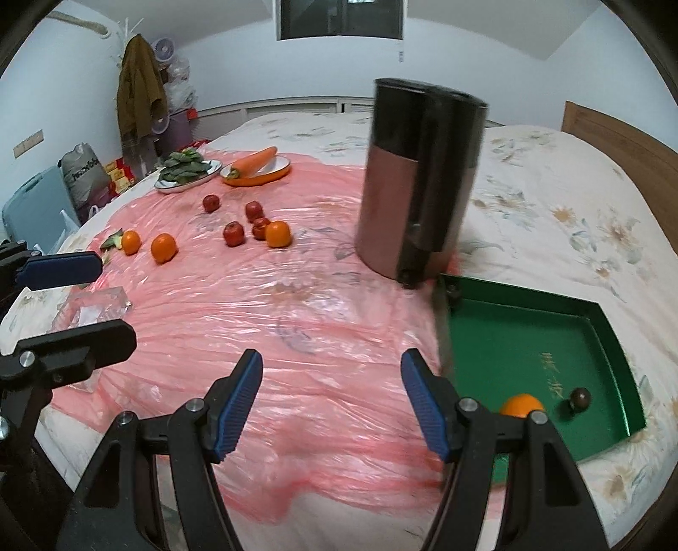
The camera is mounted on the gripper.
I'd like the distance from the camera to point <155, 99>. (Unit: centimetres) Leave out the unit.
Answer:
111.8
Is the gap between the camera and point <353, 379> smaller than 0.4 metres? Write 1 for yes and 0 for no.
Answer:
1
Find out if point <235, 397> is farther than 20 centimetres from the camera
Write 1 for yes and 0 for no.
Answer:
0
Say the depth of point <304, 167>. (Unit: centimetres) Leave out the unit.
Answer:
57.3
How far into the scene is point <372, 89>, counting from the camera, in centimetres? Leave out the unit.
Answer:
150.9
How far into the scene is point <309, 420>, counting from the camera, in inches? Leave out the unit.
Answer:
6.9
